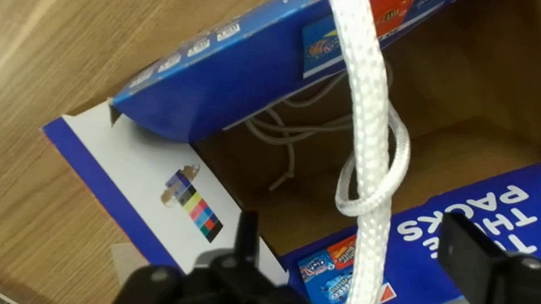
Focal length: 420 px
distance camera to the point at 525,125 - 314 mm
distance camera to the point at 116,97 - 173 mm
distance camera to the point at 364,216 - 177 mm
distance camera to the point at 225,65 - 174 mm
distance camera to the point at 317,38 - 182 mm
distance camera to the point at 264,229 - 349 mm
